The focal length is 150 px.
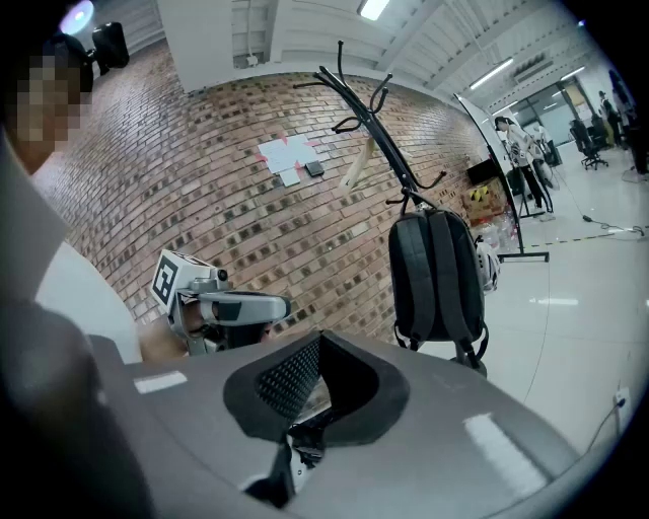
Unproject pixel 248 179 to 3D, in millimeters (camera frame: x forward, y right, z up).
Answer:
(682, -386, 395)

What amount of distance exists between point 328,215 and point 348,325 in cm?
61.8

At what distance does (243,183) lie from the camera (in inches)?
26.54

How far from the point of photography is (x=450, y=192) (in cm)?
121.9

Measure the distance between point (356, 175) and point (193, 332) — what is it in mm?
585

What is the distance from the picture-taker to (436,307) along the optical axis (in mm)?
384

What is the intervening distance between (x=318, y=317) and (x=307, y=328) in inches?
3.19

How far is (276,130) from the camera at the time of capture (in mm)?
734

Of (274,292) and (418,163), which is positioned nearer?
(274,292)

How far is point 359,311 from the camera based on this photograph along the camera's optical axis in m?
0.83

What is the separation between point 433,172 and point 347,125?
909 mm

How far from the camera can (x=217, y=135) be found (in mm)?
625

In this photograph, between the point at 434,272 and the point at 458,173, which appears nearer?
the point at 434,272

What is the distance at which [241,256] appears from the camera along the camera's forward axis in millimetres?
662

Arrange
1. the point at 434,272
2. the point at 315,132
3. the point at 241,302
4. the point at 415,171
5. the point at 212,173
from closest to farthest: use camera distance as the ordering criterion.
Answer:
the point at 241,302
the point at 434,272
the point at 212,173
the point at 315,132
the point at 415,171

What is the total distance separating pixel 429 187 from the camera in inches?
18.02

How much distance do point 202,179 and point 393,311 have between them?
1.33 metres

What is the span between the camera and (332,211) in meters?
0.81

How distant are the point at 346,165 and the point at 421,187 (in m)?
0.56

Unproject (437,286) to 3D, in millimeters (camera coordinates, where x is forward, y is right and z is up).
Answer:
(377, 322, -82)

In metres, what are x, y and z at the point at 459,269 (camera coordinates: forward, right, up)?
(0.334, 0.364, -0.031)

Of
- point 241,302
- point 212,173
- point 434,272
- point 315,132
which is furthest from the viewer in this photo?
point 315,132
